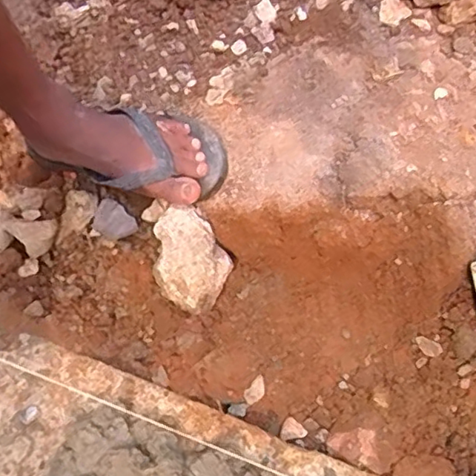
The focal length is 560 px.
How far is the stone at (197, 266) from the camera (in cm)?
66.8
